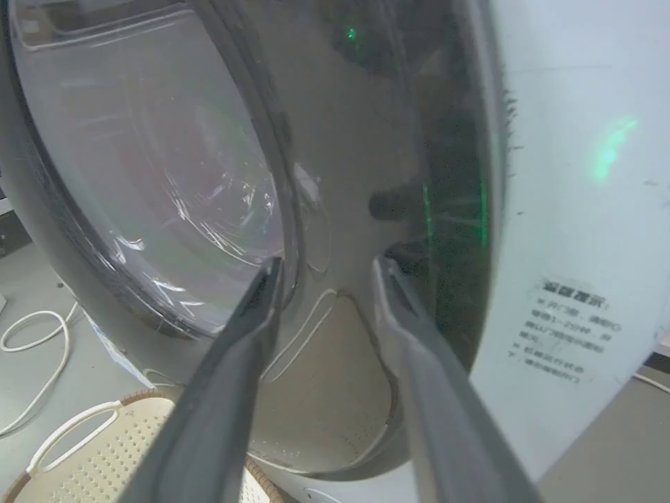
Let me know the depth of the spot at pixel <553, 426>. 16.2 cm
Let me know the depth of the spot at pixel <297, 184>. 12.9 cm
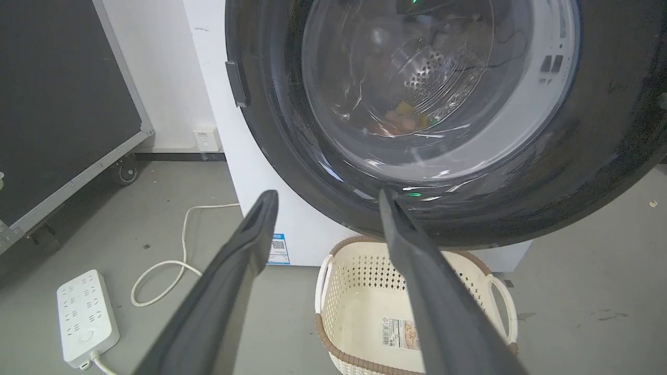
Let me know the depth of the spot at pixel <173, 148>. 111.7 cm
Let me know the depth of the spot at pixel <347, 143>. 44.2 cm
